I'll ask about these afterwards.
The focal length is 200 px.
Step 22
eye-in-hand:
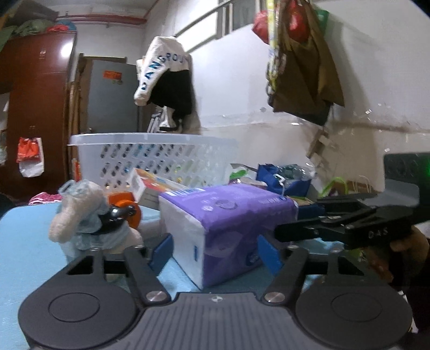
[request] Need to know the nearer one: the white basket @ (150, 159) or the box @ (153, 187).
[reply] Closer: the box
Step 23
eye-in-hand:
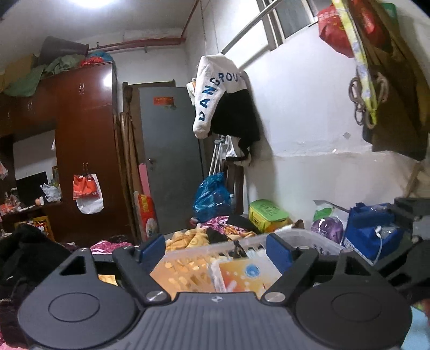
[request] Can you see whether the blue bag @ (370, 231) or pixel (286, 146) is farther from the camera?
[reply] That's pixel (286, 146).
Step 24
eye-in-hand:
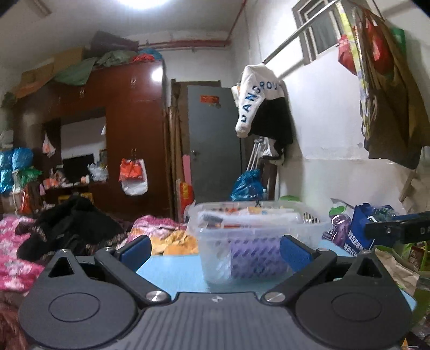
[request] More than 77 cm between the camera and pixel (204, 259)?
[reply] No.
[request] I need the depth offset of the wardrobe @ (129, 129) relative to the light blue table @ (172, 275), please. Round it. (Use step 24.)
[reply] It's 190 cm deeper.
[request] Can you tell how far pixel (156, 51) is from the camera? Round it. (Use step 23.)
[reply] About 248 cm.
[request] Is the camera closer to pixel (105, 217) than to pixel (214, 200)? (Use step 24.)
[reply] Yes.
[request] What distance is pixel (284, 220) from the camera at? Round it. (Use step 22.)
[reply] I'd estimate 20 cm.
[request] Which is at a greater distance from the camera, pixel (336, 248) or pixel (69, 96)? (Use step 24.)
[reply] Pixel (69, 96), it's more distant.
